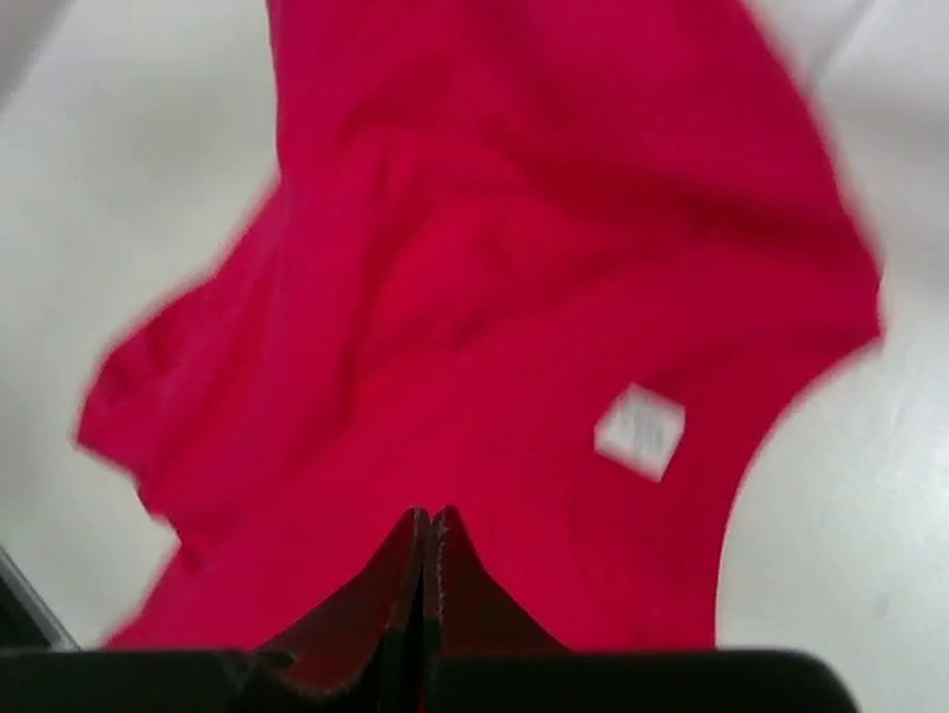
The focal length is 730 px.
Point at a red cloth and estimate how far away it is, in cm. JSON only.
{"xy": [554, 197], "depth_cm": 29.8}
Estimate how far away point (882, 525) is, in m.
0.240
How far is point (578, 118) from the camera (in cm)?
29.0
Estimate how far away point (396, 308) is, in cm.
30.7
